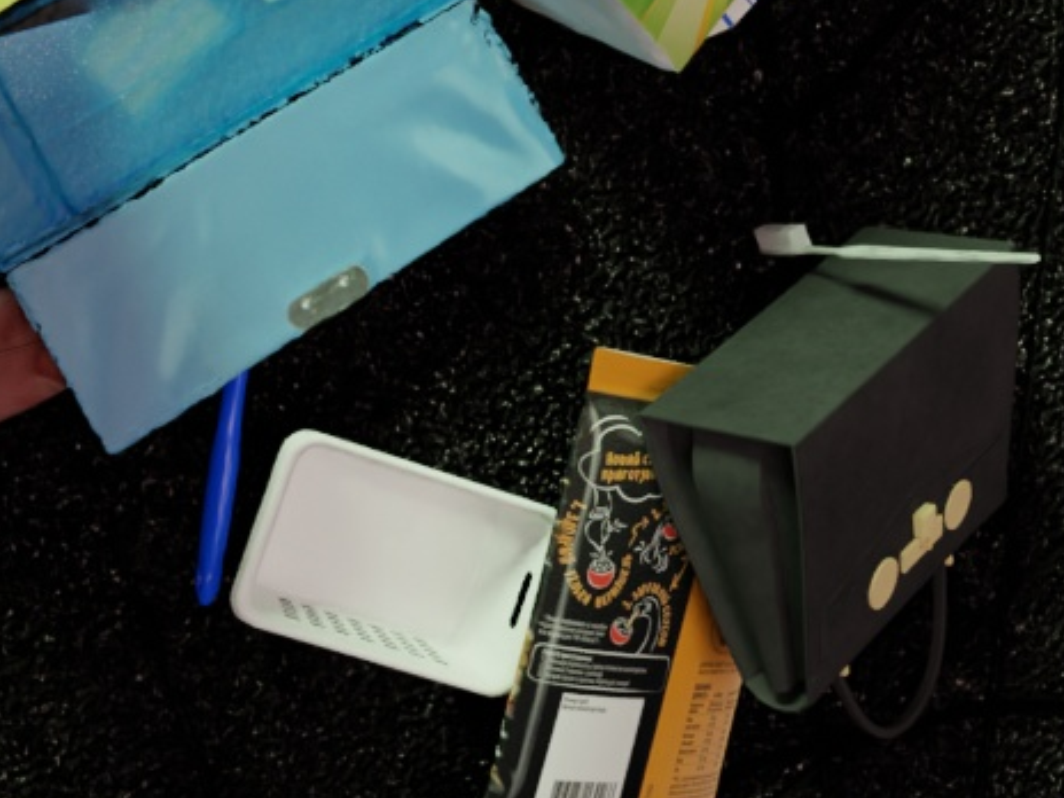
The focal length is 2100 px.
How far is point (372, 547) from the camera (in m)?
0.843
